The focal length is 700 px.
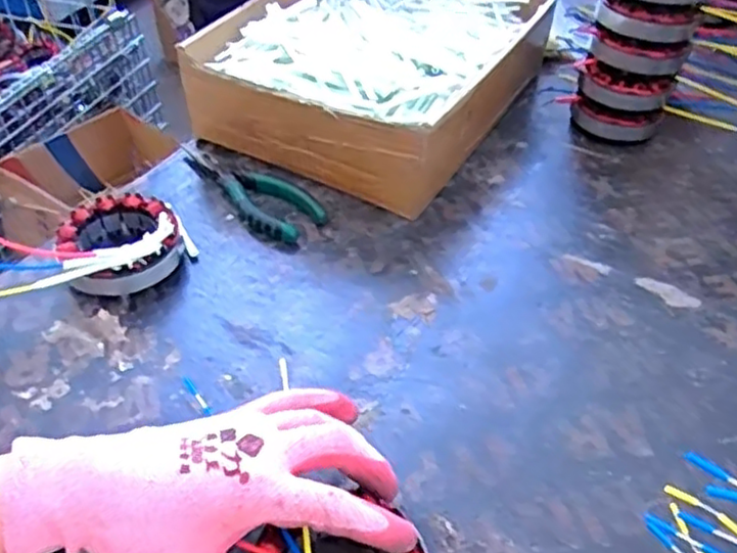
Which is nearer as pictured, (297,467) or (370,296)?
(297,467)

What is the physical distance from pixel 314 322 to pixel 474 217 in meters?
0.17

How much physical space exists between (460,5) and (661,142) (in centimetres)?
24.6

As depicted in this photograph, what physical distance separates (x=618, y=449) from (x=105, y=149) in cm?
101.4

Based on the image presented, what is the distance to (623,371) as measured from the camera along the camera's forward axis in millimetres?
469

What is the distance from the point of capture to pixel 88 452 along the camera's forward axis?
12.61 inches

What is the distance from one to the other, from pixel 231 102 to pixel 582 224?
1.015 ft

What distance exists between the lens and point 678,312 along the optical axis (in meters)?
0.51

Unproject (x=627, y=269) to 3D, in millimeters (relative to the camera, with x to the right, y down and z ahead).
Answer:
(201, -6, 540)

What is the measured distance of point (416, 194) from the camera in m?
0.56

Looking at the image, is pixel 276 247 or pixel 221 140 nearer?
pixel 276 247

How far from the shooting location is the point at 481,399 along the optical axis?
17.75 inches

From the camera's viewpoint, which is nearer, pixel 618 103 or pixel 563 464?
pixel 563 464

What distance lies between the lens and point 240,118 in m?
0.59

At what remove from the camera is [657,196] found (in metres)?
0.61

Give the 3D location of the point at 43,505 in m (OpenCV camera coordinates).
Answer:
(-0.132, 0.093, 0.293)

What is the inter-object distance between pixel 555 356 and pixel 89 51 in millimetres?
1060

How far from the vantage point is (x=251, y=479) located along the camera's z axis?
318 millimetres

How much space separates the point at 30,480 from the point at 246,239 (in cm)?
27.8

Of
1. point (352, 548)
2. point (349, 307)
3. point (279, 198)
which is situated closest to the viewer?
point (352, 548)

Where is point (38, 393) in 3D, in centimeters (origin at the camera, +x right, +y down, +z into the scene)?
(-20.6, 7.2, 44.6)

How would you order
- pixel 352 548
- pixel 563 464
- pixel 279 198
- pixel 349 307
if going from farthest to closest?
pixel 279 198
pixel 349 307
pixel 563 464
pixel 352 548

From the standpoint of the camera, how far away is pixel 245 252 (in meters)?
0.54
